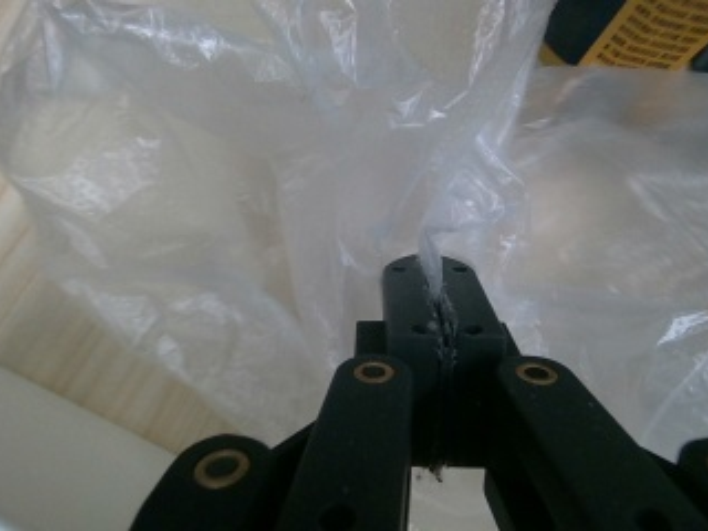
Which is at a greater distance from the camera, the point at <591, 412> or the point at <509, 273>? The point at <509, 273>
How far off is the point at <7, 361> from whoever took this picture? 152 mm
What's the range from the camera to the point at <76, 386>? 150 mm
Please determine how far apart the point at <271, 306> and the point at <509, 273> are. 74 mm
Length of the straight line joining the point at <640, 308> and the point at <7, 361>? 196 mm
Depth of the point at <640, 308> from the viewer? 144 mm
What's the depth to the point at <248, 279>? 150 mm
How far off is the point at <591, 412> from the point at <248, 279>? 110 mm
